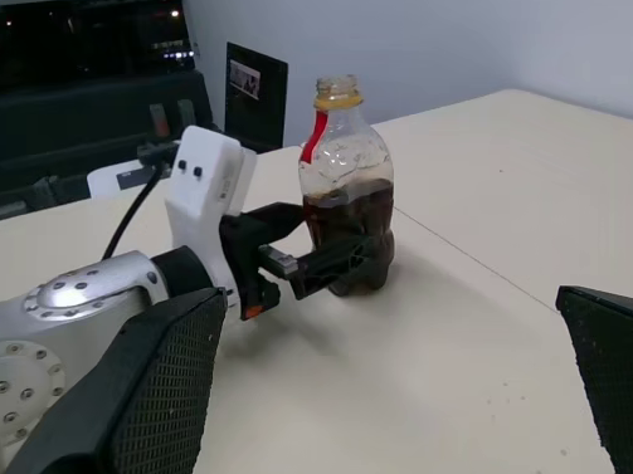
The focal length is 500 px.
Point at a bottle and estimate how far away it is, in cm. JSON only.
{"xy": [344, 166], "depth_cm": 33.1}
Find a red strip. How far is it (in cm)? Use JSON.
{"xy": [321, 117], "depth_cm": 33.6}
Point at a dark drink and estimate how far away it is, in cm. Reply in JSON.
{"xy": [358, 210], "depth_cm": 34.1}
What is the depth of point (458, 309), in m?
0.358
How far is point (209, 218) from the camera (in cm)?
27.7
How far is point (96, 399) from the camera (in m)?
0.062
